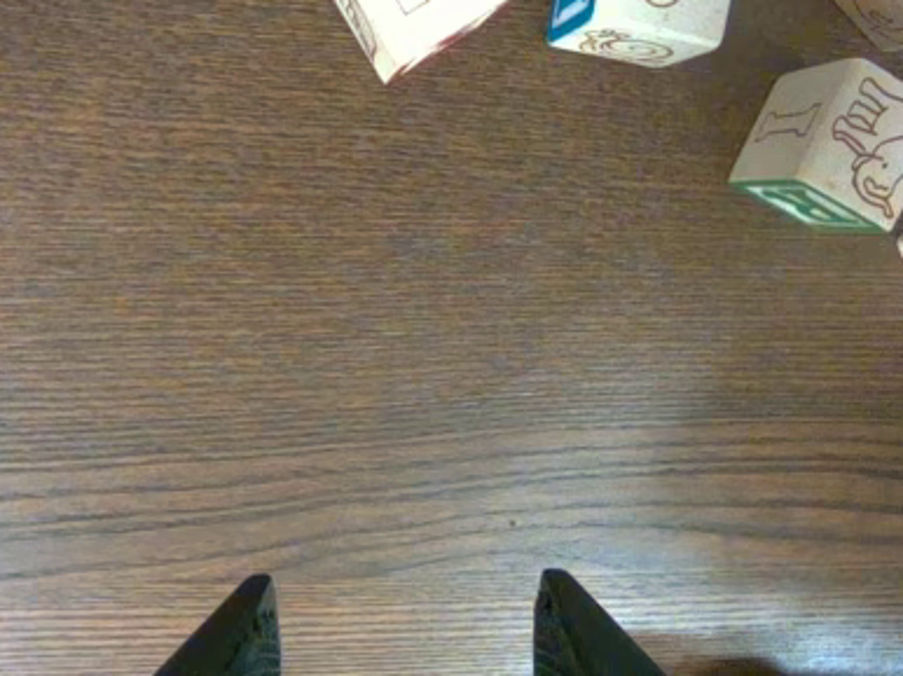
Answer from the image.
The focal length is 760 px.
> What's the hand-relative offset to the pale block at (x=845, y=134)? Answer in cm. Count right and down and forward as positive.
+10.0, -3.9, +10.7
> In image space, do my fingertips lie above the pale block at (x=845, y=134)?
no
